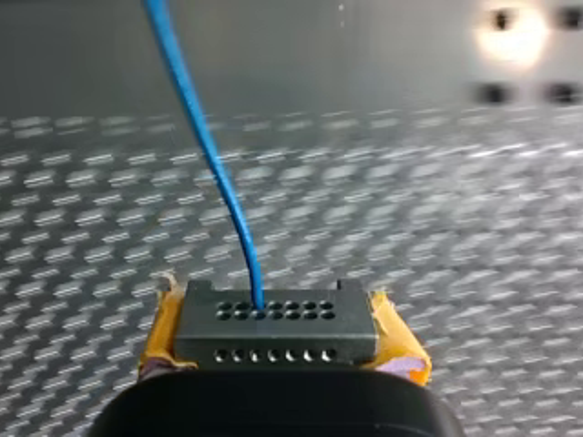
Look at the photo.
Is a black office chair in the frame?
no
the depth at the connector at pixel [276, 319]? A rough figure will do. Write numbers in words.
eleven centimetres
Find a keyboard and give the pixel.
not found
Relative to pixel [352, 359], how far back does pixel [323, 44] sit? A rough figure will do. Write numbers in words.
twelve centimetres
Measure pixel [108, 70] to pixel [558, 365], straight line. A rough figure will do. Write numbers in words.
twenty-seven centimetres
